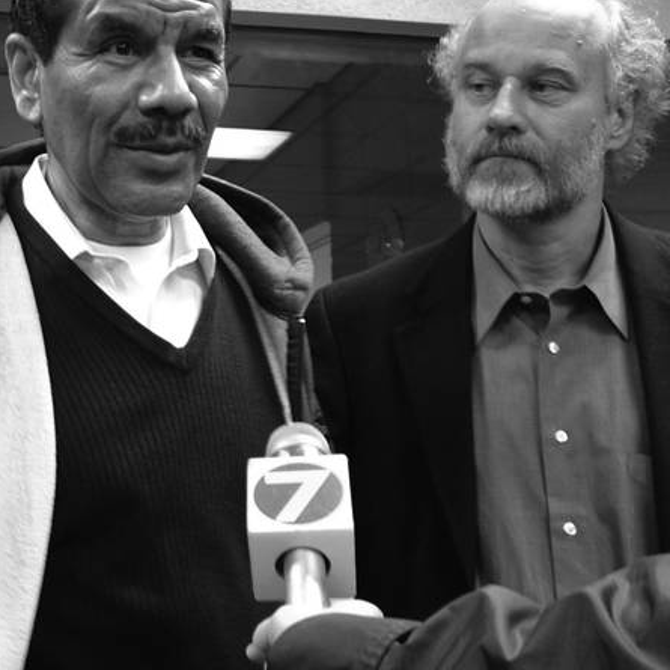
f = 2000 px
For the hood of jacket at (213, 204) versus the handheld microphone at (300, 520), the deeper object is the hood of jacket.
